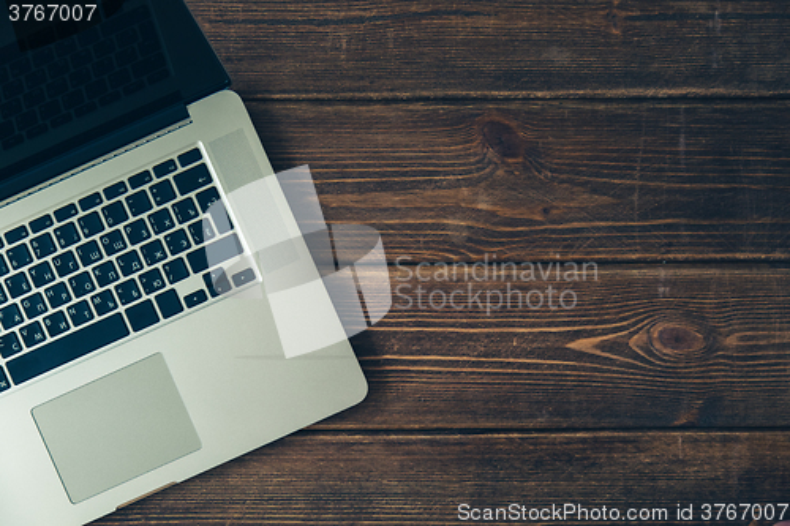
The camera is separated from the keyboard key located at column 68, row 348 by 53.9 centimeters.
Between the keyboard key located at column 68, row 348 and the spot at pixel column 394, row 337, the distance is 24.2 centimeters.
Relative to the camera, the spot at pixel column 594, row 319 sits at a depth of 58.7 centimeters.
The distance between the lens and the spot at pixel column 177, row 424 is 54.9 centimeters.
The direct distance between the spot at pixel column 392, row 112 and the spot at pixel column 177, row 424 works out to 29.0 centimeters.
